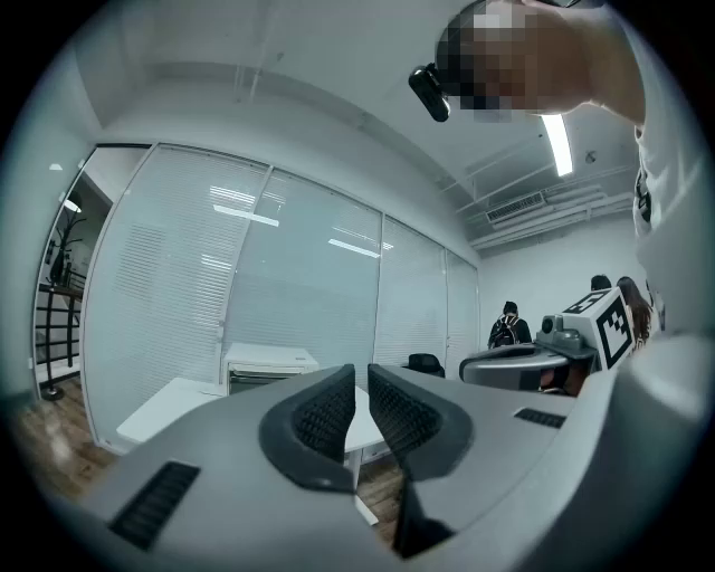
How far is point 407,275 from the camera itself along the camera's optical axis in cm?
163.8

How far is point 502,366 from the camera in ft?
0.371

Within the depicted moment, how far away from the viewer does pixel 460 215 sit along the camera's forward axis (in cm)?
269.9

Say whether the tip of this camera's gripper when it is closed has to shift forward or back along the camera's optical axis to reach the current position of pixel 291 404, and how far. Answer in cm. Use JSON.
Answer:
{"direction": "back", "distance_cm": 4.9}

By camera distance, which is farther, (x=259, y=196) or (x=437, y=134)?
(x=437, y=134)

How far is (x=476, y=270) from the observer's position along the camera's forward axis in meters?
2.673

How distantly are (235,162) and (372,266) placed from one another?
1.392 meters

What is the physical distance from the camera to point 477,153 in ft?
5.477

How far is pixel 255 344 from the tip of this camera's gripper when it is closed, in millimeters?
1047

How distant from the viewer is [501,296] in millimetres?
2425

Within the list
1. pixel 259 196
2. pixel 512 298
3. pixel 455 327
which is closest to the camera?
pixel 259 196

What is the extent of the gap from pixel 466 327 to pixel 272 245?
8.571 feet

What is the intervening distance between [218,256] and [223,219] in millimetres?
254

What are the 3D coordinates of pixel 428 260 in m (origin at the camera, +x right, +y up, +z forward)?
(0.836, 0.267, 1.880)

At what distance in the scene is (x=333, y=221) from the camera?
1.300m

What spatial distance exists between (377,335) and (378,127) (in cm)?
246.0

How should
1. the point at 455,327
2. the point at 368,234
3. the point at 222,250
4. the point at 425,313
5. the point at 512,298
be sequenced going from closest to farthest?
the point at 222,250
the point at 368,234
the point at 425,313
the point at 455,327
the point at 512,298

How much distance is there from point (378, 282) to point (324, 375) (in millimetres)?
1356

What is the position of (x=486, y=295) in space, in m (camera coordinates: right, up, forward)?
(2.348, -0.217, 2.621)

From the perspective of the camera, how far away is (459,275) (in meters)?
2.274

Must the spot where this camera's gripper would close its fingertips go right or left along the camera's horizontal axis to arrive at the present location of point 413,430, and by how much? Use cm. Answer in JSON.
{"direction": "right", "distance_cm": 1.8}

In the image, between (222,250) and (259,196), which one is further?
(259,196)

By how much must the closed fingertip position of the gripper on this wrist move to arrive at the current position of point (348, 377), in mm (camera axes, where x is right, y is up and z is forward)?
(-14, -4, -15)

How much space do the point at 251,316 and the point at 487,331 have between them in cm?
332.7

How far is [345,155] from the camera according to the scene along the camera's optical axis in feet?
4.883

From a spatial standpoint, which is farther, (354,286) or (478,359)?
(354,286)

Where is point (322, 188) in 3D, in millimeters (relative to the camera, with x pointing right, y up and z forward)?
(-294, 806, 1297)
